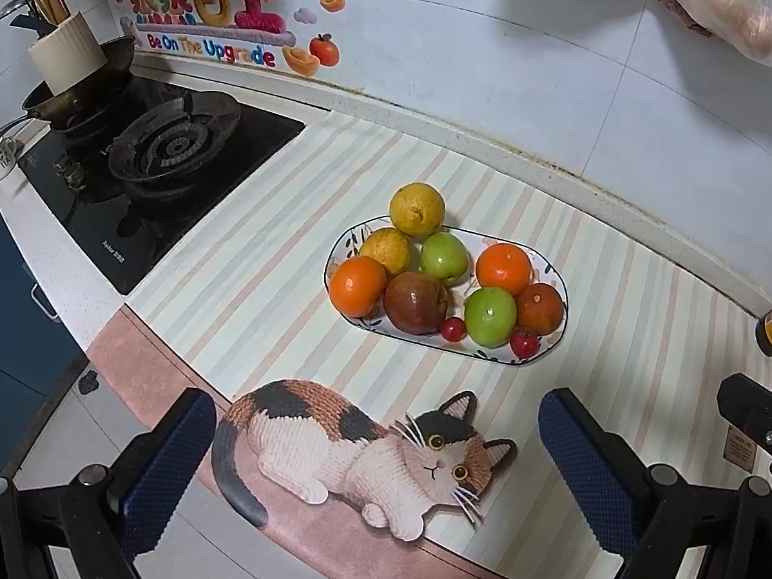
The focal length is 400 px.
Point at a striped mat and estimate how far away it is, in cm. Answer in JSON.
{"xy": [631, 289], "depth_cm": 45.2}
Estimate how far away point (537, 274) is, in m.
0.448
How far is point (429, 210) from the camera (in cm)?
42.3
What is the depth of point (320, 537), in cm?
31.3
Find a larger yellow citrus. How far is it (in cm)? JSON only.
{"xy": [416, 209], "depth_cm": 42.1}
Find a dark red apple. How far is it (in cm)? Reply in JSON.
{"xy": [416, 302], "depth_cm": 37.7}
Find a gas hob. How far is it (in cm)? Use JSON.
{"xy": [167, 173], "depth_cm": 51.2}
